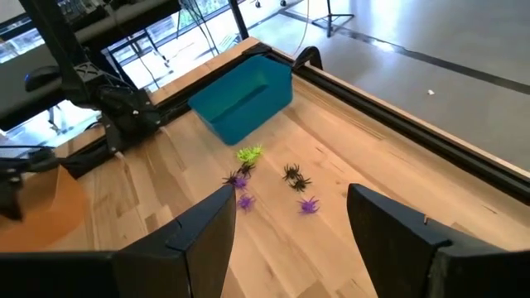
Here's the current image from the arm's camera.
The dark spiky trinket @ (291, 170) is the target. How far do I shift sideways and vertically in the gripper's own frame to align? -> 23 millimeters right, 127 millimeters down.
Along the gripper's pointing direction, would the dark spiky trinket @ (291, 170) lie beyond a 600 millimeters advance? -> No.
